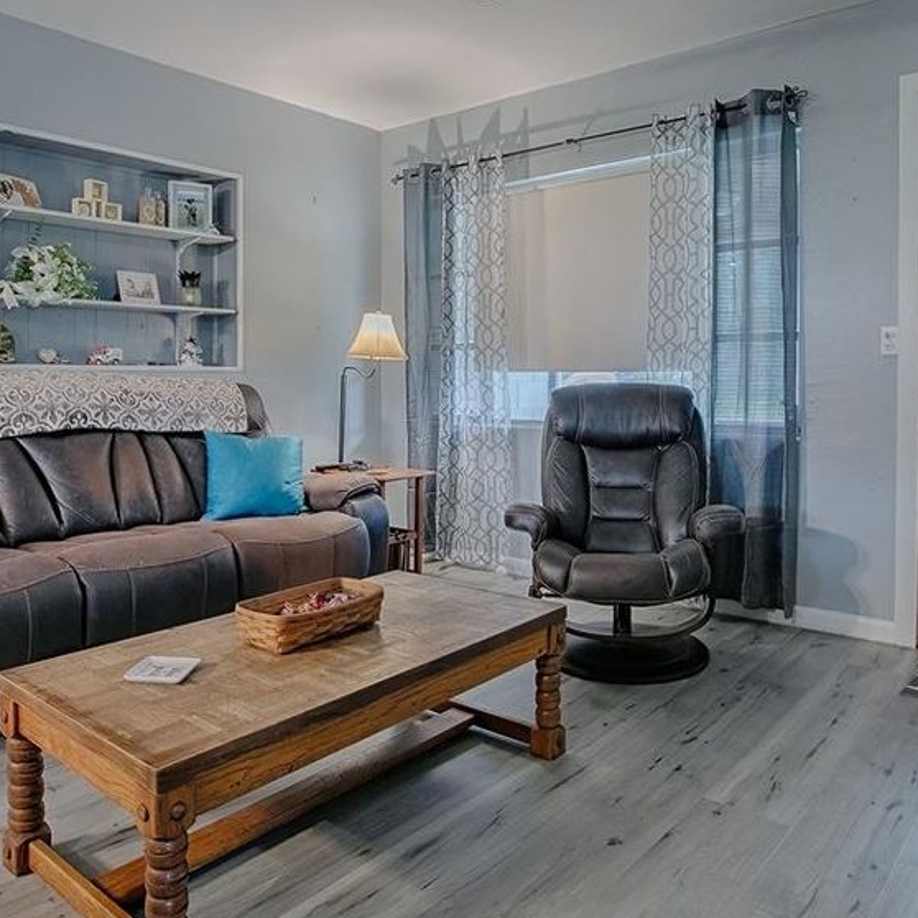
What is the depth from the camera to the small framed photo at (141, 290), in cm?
402.3
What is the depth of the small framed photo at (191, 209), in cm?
424.2
